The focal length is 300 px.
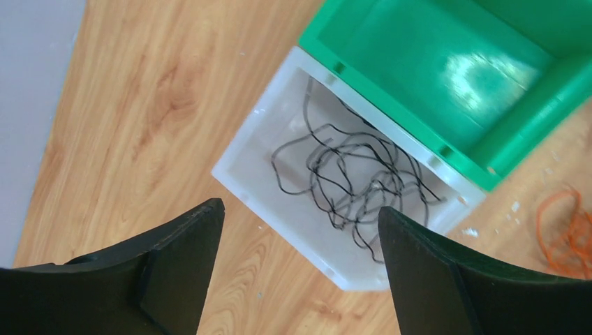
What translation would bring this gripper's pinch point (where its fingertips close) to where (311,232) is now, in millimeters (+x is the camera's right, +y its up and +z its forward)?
(9, -32, 98)

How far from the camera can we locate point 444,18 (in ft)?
0.808

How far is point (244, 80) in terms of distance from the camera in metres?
0.307

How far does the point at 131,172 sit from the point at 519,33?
1.367ft

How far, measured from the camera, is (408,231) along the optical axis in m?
0.106

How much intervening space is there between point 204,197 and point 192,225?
0.814ft

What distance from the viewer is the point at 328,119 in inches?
11.30

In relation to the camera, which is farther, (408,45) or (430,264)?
(408,45)

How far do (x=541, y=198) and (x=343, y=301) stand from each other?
0.680 feet

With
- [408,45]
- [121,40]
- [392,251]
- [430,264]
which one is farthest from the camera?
[121,40]

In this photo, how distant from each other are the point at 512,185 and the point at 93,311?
29.7 cm

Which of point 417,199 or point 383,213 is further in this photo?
point 417,199

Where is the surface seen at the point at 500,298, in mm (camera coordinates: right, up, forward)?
(38, -24, 57)

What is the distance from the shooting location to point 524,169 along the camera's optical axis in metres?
0.251

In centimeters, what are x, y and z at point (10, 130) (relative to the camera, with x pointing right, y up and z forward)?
(-34.2, 4.7, 35.1)

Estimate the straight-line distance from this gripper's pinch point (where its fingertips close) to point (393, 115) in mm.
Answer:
96

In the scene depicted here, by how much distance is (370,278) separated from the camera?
250 millimetres

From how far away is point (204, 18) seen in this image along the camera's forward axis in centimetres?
30.7

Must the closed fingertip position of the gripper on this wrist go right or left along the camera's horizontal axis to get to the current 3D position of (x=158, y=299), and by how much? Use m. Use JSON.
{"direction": "left", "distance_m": 0.039}

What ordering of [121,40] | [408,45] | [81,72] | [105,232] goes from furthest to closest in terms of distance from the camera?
[105,232], [81,72], [121,40], [408,45]

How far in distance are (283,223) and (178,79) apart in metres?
0.206

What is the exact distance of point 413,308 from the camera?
0.323 ft

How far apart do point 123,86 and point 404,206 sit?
33.7 centimetres

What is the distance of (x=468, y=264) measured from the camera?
0.248 feet

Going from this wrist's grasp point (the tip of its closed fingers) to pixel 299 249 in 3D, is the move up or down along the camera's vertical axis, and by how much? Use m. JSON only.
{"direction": "down", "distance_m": 0.043}

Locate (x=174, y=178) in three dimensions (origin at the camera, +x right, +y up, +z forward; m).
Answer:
(-0.148, -0.009, 0.351)

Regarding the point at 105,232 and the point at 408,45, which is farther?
the point at 105,232
